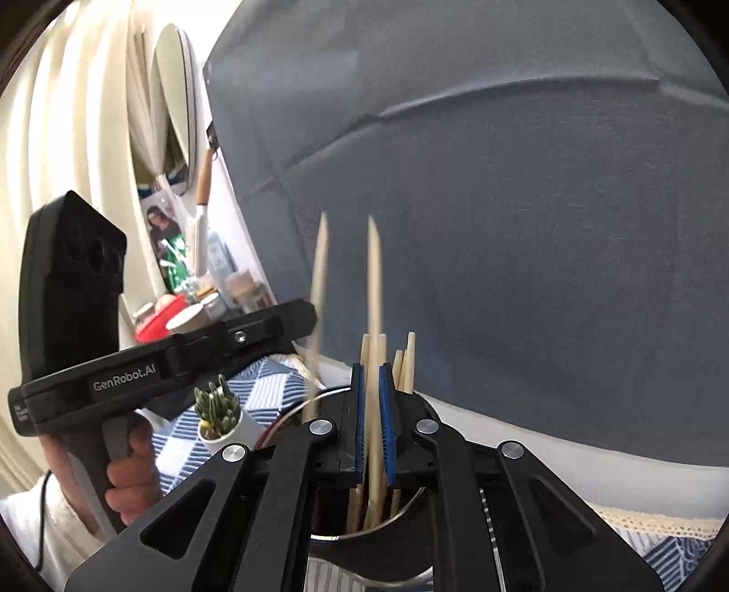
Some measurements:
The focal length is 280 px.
Measured from the camera, point <159, 282> is 88 centimetres away.
Point <361, 433> appears at a camera distance of 8 centimetres.
Point <218, 282> appears at a camera distance of 64 centimetres.
Along the camera's viewing axis, point <197, 306> is 53 centimetres out.
In the real scene, point <337, 242> and point <197, 306> are separated by 41 centimetres, point to point.
For point <453, 247> versus point <337, 242>, the deeper object is point <337, 242>.
In camera coordinates, point <351, 83> has a depth of 18 centimetres.
Measured in 3D, the distance from point <159, 282> to point <361, 433> is 114 centimetres.
